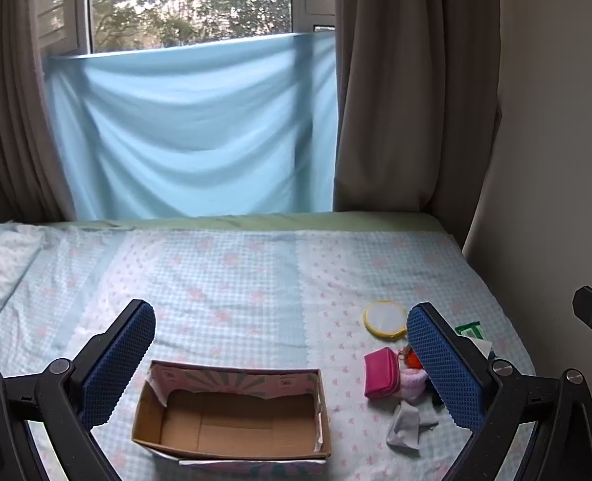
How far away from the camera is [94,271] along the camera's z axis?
0.797 m

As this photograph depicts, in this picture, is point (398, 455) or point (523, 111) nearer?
point (398, 455)

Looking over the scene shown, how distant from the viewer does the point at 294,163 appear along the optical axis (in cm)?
119.1

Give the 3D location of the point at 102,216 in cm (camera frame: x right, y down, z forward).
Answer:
(-95.5, -10.5, 126.4)

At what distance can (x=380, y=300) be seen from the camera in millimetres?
741

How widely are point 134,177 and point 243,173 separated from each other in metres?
0.492

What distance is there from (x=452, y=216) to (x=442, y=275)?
0.369 m

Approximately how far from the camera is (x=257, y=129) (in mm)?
1088

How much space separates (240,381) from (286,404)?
0.105m

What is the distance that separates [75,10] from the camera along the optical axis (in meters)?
0.690

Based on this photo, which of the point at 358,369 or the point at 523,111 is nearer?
the point at 358,369

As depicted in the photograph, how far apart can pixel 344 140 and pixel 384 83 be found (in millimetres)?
228

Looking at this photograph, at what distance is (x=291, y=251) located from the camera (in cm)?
89.2

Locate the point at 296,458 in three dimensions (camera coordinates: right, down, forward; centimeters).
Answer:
(0.5, 32.9, 36.6)

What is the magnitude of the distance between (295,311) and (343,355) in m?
0.165

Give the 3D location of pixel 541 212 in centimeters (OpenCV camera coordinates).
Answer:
(71.9, -6.5, 65.9)

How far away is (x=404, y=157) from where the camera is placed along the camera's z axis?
0.925 meters

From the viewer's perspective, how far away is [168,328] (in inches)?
26.15

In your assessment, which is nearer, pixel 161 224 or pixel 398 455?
pixel 398 455

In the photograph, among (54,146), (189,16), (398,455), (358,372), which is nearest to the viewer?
(398,455)

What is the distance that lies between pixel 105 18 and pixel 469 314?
1.608 meters

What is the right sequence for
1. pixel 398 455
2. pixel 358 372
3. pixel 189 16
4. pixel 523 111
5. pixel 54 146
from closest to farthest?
pixel 398 455 < pixel 358 372 < pixel 523 111 < pixel 189 16 < pixel 54 146

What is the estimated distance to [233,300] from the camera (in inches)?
29.42
